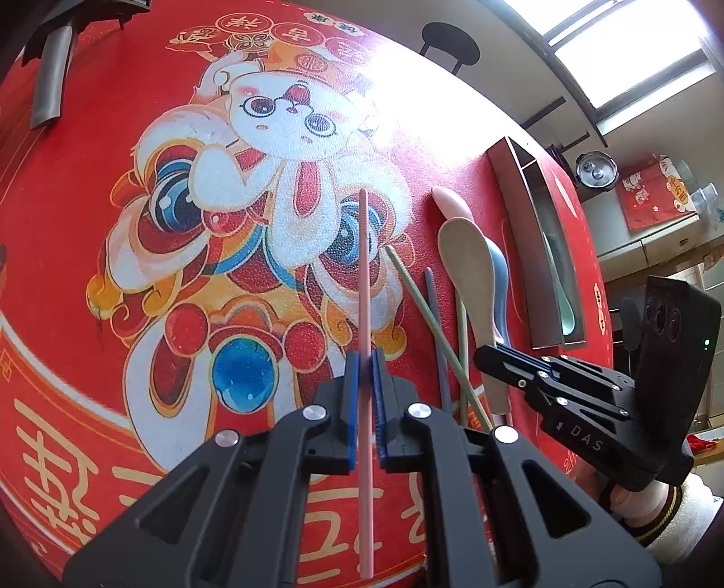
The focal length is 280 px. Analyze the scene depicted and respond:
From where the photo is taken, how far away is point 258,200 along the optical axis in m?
0.158

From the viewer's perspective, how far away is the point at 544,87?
868mm

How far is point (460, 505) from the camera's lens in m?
0.043

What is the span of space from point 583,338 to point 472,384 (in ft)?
0.638

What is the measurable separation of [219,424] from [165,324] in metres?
0.058

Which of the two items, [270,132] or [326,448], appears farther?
[270,132]

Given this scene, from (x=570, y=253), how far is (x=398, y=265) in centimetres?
27.1

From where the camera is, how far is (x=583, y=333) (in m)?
0.260

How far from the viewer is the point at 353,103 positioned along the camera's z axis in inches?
8.89

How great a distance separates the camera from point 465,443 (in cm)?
6.9

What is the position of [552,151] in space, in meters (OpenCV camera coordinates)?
(0.954, -0.695, 1.023)

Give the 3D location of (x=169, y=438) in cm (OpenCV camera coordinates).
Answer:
(-9.7, 7.4, 10.1)

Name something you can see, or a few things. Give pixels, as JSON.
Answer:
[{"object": "pink chopstick", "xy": [364, 290]}, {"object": "red printed worktop", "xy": [91, 226]}]

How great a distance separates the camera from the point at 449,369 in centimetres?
19.2

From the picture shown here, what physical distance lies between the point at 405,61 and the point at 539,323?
409 millimetres

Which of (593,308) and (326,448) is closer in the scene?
(326,448)

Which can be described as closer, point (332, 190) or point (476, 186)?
point (332, 190)

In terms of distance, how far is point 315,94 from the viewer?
20.7 cm
